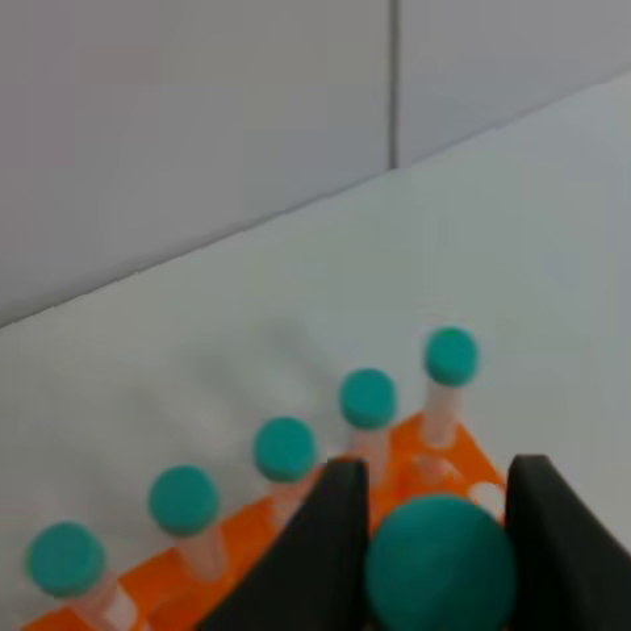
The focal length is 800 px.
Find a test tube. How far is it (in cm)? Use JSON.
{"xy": [67, 559], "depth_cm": 26.2}
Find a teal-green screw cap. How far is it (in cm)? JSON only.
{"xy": [182, 496], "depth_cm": 27.5}
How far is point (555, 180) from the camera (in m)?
0.511
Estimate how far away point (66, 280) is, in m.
0.445
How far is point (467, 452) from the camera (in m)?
0.350
